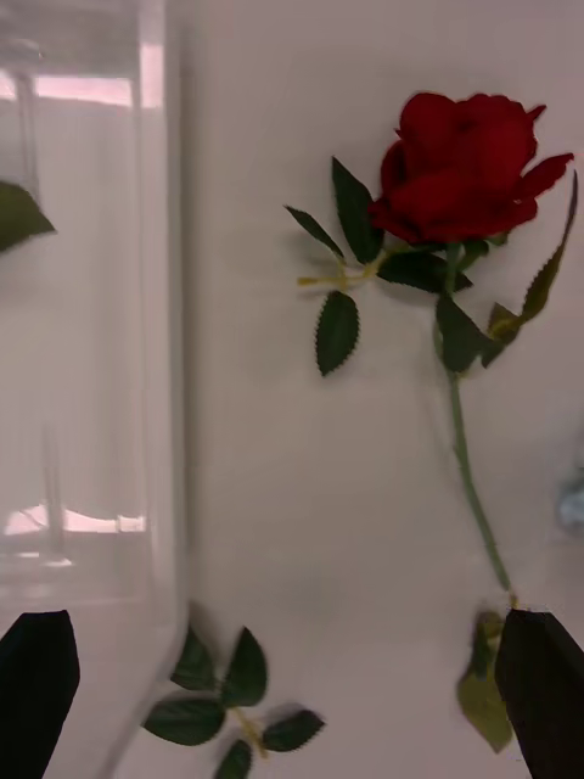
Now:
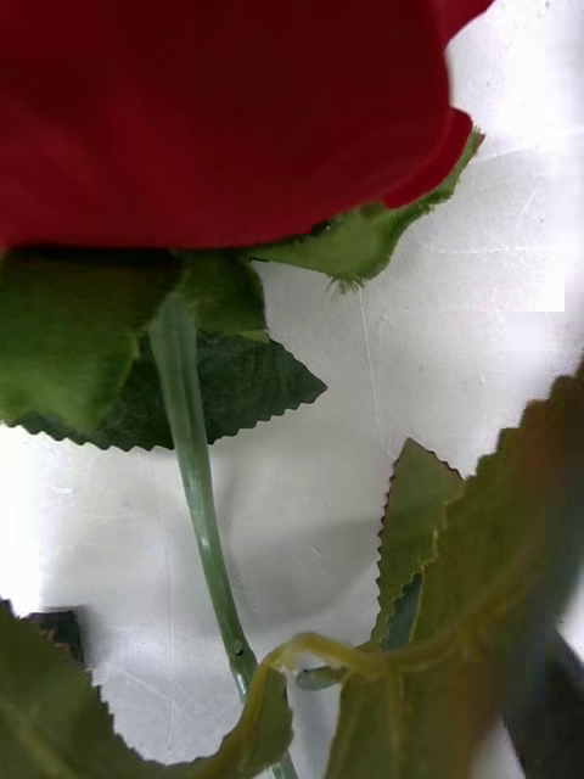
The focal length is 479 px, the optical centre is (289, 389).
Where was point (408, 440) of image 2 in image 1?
[495, 303]
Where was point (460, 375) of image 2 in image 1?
[511, 281]
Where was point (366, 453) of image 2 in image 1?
[482, 308]
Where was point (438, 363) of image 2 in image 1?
[505, 277]
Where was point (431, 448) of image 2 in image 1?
[502, 306]
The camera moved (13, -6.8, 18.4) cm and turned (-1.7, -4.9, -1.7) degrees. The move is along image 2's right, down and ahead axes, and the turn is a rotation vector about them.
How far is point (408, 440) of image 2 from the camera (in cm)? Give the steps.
In image 1: (495, 303)
Lens distortion: small
Without the rotation = (495, 303) rotated by (1.7, 4.9, 1.7) degrees = (550, 291)
Shift in y = 291 - 440 = -149 px
Pixels from centre = 291 - 389 = -98 px
Depth = (focal length · move down - pixels from centre · move ahead) / shift = (479 · (-6.8) - (-98) · 18.4) / (-149) = (-3257.2 - (-1803.2)) / (-149) = -1454 / (-149) = 9.8 cm
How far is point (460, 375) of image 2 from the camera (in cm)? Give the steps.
In image 1: (511, 281)
Lens distortion: small
Without the rotation = (511, 281) rotated by (1.7, 4.9, 1.7) degrees = (568, 268)
Shift in x = 568 - 460 = 108 px
Pixels from centre = 568 - 289 = 279 px
Depth = (focal length · move right - pixels from centre · move ahead) / shift = (479 · 13 - 279 · 18.4) / 108 = (6227 - 5133.6) / 108 = 1093.4 / 108 = 10.1 cm
